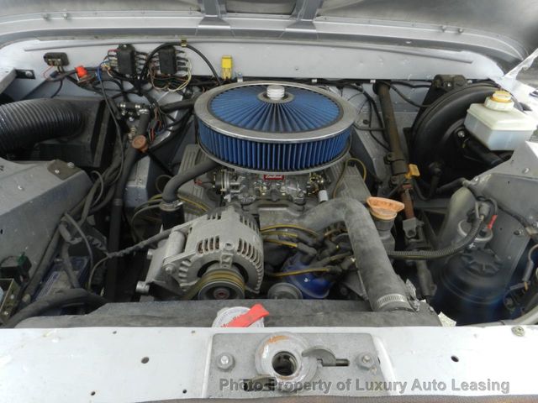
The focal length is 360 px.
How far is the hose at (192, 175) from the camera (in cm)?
78.4
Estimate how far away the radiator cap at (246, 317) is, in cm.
42.1
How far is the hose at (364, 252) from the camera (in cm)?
58.6
